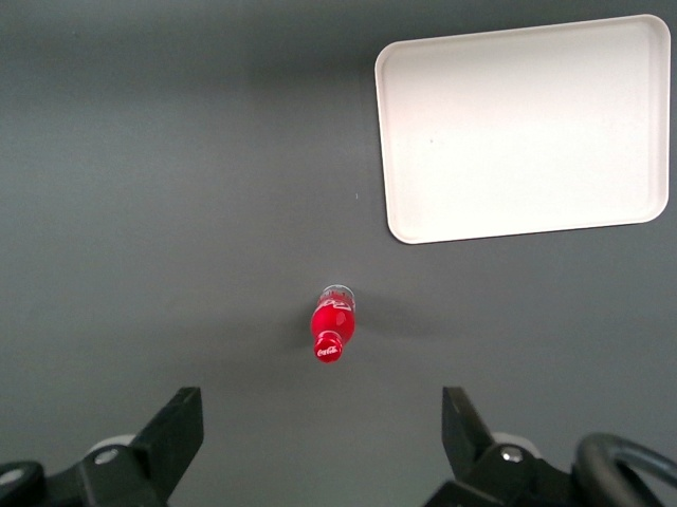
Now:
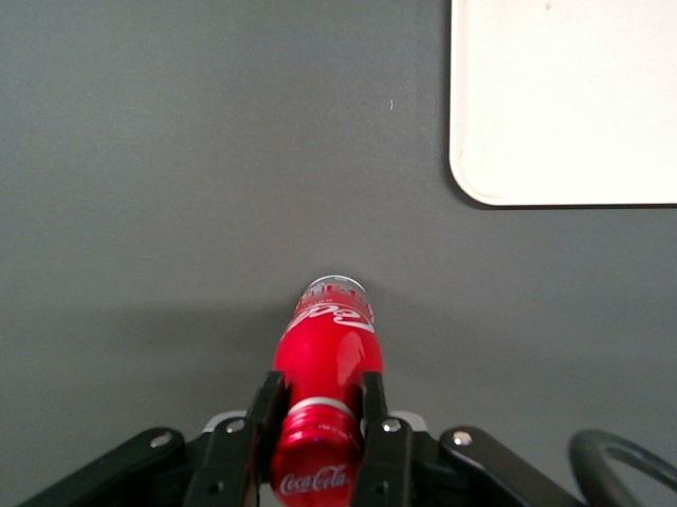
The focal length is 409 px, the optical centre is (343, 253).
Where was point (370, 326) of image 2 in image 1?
[348, 309]
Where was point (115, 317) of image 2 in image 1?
[223, 315]
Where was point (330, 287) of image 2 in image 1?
[333, 291]
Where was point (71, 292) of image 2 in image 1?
[199, 304]
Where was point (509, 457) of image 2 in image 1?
on the gripper
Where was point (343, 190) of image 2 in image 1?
[335, 241]
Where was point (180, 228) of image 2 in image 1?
[253, 267]
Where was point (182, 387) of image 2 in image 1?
[260, 349]
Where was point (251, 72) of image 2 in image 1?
[283, 185]
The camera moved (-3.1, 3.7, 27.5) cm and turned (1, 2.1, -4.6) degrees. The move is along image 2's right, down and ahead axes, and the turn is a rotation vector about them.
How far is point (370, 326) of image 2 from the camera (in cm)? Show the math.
In image 1: (348, 309)
Lens distortion: small
With the camera's turn undone = (348, 309) rotated by (-1, -2.1, 4.6) degrees = (328, 316)
Disparity in x = 328 − 370 = -42 px
Pixels from centre = 328 − 343 = -15 px
Depth = (focal length × move right − pixels from centre × move ahead) / disparity = (409 × (-3.1) − (-15) × 27.5) / (-42) = (-1267.9 − (-412.5)) / (-42) = -855.4 / (-42) = 20.4 cm
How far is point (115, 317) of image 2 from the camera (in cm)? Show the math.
In image 1: (223, 315)
Lens distortion: small
With the camera's turn undone = (223, 315) rotated by (-1, -2.1, 4.6) degrees = (201, 313)
Disparity in x = 201 − 115 = 86 px
Pixels from centre = 201 − 343 = -142 px
Depth = (focal length × move right − pixels from centre × move ahead) / disparity = (409 × (-3.1) − (-142) × 27.5) / 86 = (-1267.9 − (-3905)) / 86 = 2637.1 / 86 = 30.7 cm
